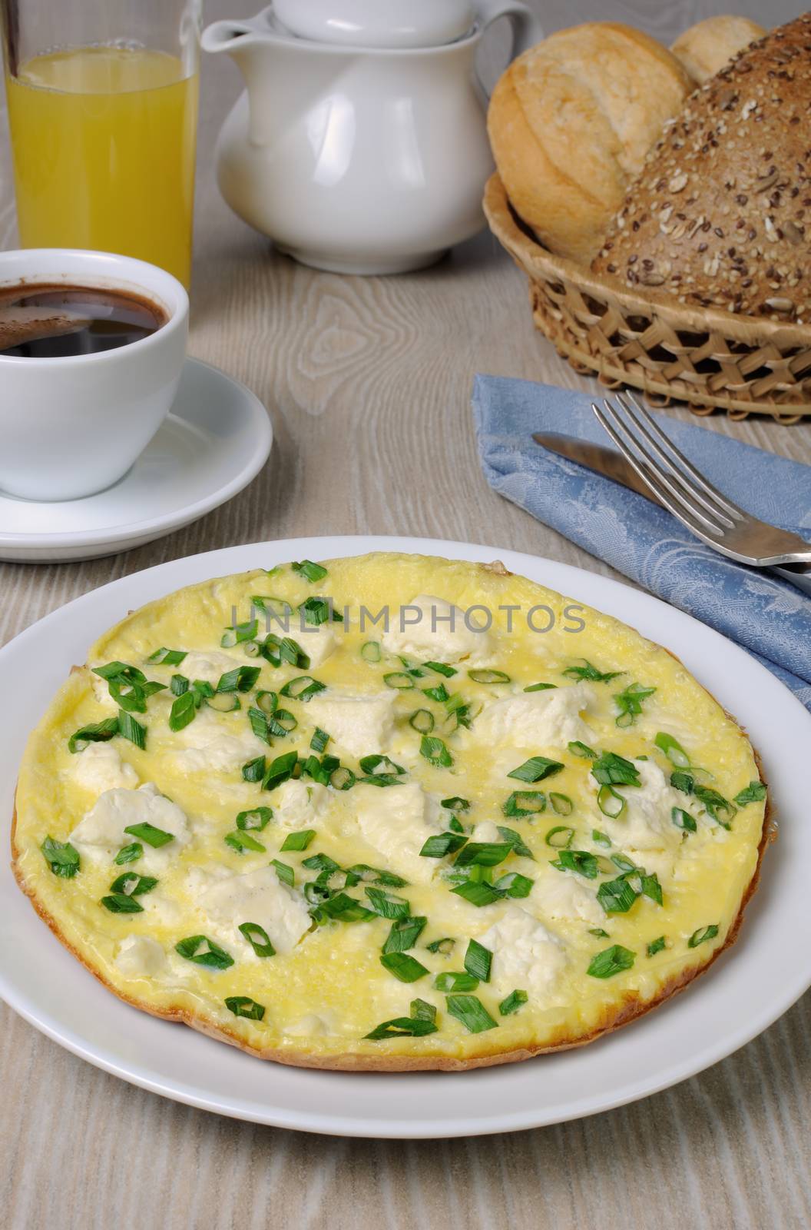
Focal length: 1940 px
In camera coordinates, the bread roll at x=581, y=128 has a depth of eighty centimetres.
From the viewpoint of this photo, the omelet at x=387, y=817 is fifty centimetres away.
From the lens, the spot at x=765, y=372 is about seventy-eight centimetres away.
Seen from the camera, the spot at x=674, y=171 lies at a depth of seventy-six centimetres.
